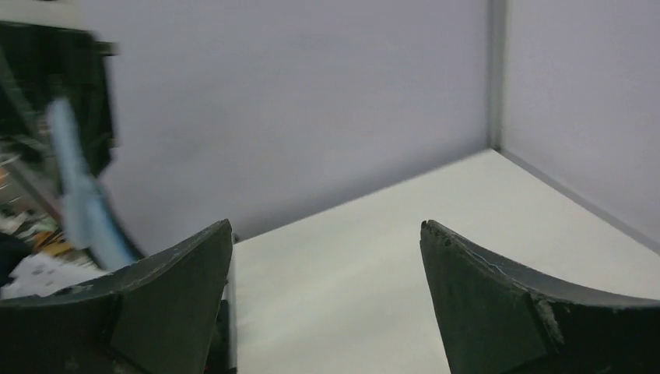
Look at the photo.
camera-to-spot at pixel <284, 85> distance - 69.7 centimetres
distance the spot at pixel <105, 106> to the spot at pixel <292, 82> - 46.8 centimetres
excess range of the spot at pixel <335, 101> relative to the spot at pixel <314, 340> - 18.0 centimetres
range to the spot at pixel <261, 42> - 64.6 centimetres
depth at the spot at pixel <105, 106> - 26.8 centimetres
